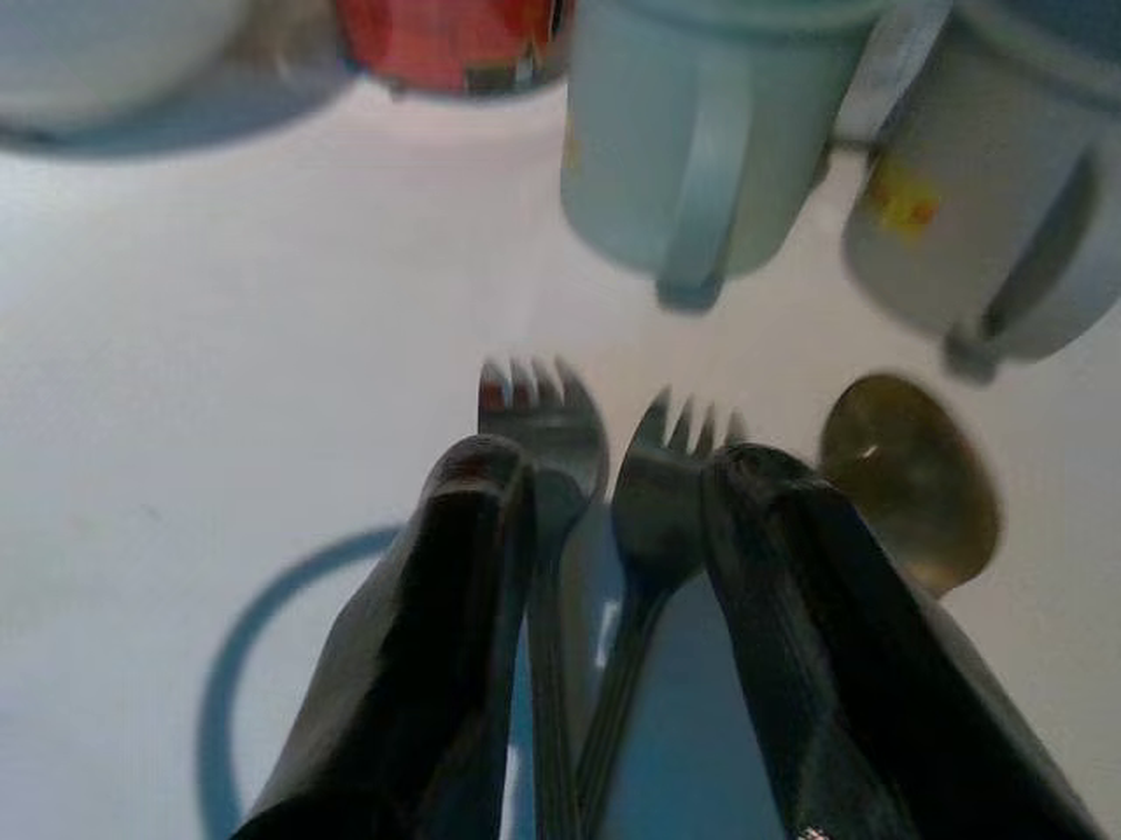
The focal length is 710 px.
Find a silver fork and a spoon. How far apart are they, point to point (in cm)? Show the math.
Silver fork: pixel (535, 410), depth ~ 17.7 cm
Spoon: pixel (897, 455), depth ~ 17.4 cm
Difference in the image plane ~ 9.0 cm
Depth difference = 17.7 - 17.4 = 0.3 cm
Straight-line distance = sqrt(difference in the image plane**2 + depth difference**2) = sqrt(9.0**2 + 0.3**2) = 9.0 cm
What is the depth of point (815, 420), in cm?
18.3
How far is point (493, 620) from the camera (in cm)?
6.9
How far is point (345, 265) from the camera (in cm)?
20.8
